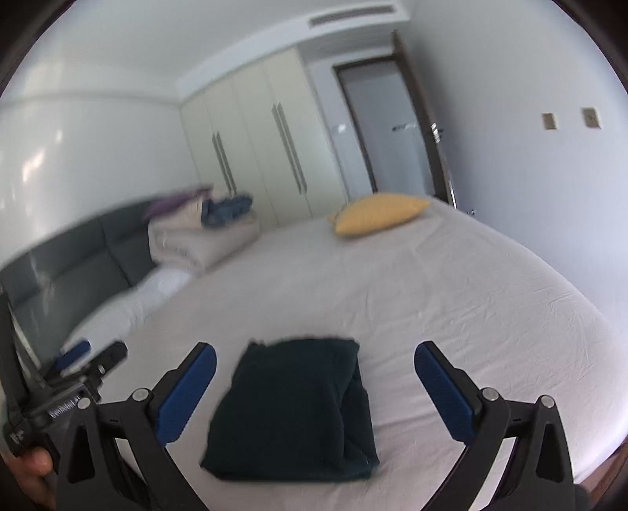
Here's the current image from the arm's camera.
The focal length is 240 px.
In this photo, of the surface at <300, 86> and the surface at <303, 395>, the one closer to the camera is the surface at <303, 395>.
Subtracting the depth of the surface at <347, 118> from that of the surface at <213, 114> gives -0.48 metres.
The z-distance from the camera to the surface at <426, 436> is 0.22 metres.
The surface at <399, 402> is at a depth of 0.28 metres.
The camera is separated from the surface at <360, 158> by 2.79 metres.
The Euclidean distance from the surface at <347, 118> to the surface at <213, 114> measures 1.64 metres.
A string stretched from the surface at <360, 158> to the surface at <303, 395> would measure 3.01 metres.
